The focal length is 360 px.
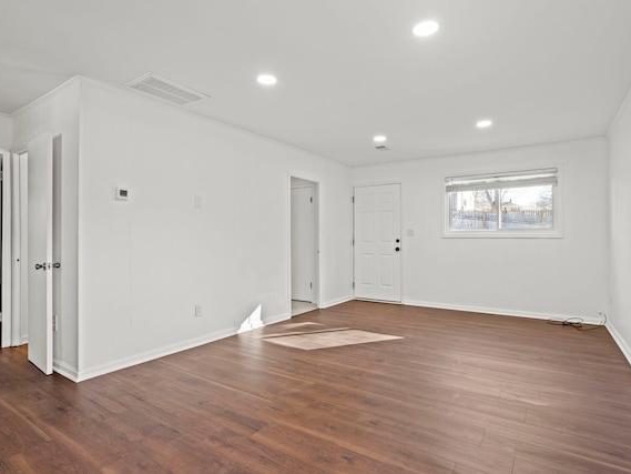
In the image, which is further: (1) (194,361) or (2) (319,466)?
(1) (194,361)

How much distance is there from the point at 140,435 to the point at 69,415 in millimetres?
646

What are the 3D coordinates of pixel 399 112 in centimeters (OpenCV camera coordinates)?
(93, -137, 398)

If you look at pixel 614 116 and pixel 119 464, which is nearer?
pixel 119 464

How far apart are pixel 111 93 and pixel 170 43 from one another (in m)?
1.09

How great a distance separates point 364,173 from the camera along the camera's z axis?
6938 millimetres

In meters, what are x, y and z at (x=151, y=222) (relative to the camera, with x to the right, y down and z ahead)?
(-1.61, -0.14, 3.59)

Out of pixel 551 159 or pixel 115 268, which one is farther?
pixel 551 159

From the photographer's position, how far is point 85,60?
9.23 feet

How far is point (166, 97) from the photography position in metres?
3.52

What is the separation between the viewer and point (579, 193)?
5026 millimetres

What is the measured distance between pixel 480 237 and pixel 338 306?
2.60 m

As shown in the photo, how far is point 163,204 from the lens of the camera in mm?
3705

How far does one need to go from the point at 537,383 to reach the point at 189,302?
3.37 meters

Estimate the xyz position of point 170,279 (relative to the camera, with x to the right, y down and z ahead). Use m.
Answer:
(-1.49, 0.43, 3.76)

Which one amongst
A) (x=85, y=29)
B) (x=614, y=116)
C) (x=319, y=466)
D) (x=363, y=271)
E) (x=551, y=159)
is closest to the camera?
(x=319, y=466)

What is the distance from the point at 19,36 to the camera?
2.47 m

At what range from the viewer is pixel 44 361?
3249 millimetres

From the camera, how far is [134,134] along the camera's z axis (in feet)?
11.4

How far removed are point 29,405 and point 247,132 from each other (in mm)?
3480

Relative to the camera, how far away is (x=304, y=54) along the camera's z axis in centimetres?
272

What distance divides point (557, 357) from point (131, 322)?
4.12 metres

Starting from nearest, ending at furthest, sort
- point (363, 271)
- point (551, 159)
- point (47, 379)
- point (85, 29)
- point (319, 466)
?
1. point (319, 466)
2. point (85, 29)
3. point (47, 379)
4. point (551, 159)
5. point (363, 271)
